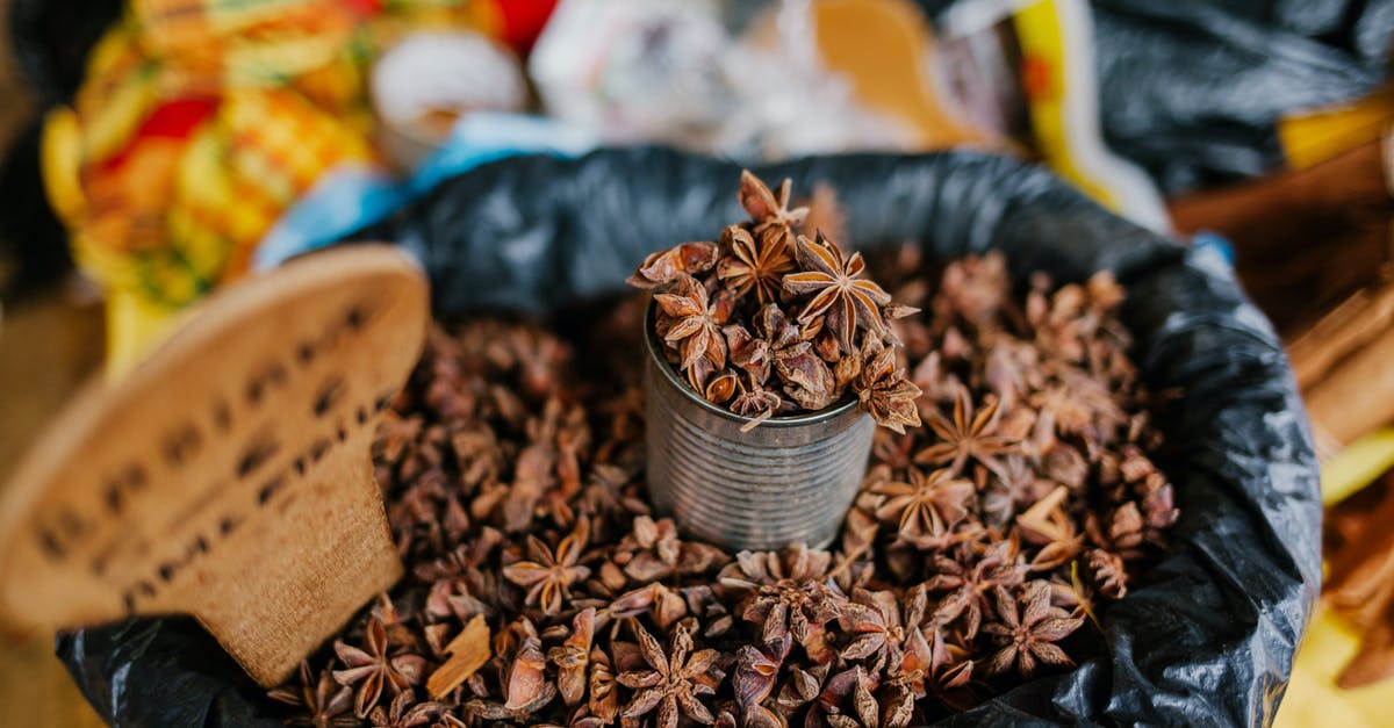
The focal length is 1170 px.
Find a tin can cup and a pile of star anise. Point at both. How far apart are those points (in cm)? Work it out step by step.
Tin can cup: pixel (751, 465), depth ≈ 32.0 cm
Pile of star anise: pixel (746, 625), depth ≈ 33.5 cm
Difference across the image ≈ 4.7 cm
Depth difference = 33.5 − 32.0 = 1.5 cm
Total distance = √(difference across the image² + depth difference²) = √(4.7² + 1.5²) = 4.9 cm
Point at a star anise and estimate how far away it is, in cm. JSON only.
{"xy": [836, 290], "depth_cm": 31.0}
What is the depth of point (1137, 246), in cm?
42.3
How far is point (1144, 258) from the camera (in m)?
0.42
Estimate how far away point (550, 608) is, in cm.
33.6
